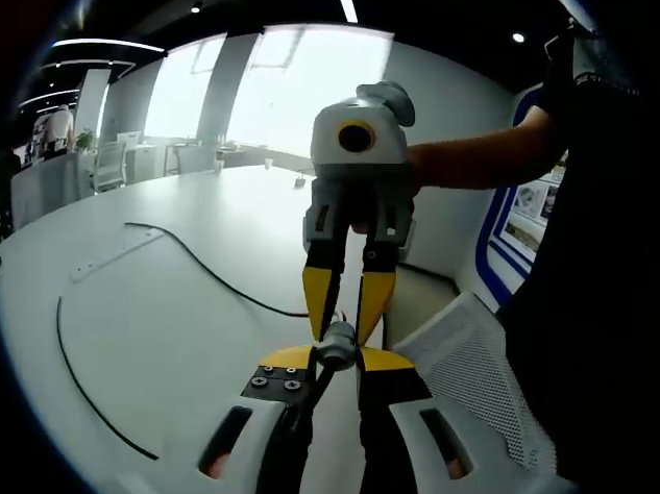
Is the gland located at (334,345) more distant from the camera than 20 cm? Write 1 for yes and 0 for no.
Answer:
0
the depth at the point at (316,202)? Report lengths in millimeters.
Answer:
179 mm
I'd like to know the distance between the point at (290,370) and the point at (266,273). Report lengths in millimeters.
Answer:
387 mm
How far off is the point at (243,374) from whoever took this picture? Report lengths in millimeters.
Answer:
236 mm
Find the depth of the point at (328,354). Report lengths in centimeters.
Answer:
11.0 cm
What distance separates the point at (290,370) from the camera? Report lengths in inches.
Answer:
3.4 in
